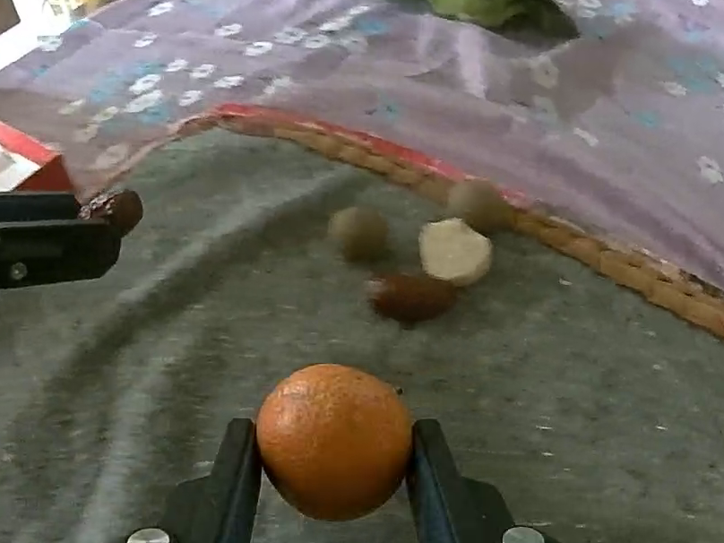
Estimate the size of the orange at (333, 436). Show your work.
Actual size ~ 3.2 cm
Endpoints: (333, 365), (333, 520)
Size in pixels = 520 - 365 = 155 px
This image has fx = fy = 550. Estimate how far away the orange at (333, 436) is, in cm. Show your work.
Depth = focal length * actual size / size in pixels = 550 * 3.2 / 155 = 11.4 cm
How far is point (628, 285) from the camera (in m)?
0.189
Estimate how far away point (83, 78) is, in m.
0.396
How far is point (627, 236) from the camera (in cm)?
20.7
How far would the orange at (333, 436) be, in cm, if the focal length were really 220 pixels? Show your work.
Depth = focal length * actual size / size in pixels = 220 * 3.2 / 155 = 4.5 cm
